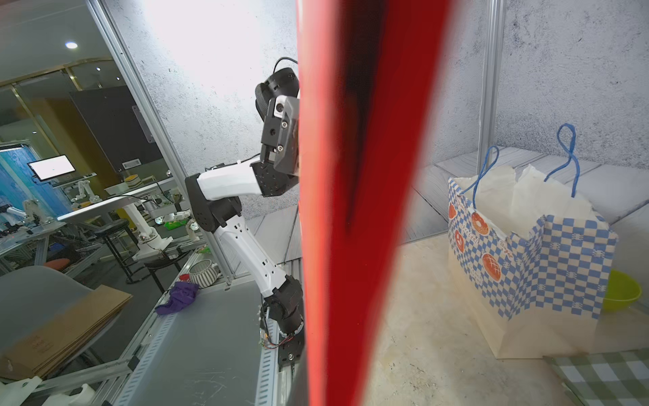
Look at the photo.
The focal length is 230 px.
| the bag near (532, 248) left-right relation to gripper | Right |
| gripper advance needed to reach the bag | 23.4 centimeters |
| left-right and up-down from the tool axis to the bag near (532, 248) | 32.7 centimeters to the right; 11.1 centimeters down |
